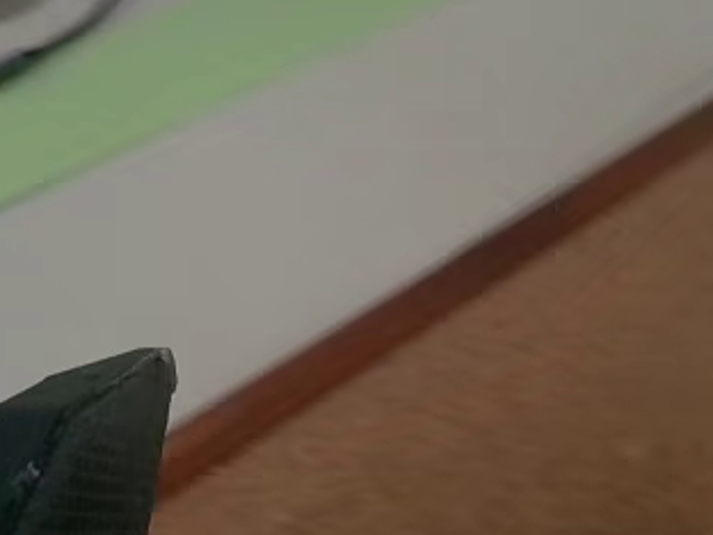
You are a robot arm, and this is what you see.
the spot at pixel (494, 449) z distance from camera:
253 mm
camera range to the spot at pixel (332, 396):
272 mm
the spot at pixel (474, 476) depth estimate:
247 mm
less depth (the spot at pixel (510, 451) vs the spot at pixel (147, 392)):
the spot at pixel (147, 392)
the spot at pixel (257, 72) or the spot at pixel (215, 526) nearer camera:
the spot at pixel (215, 526)
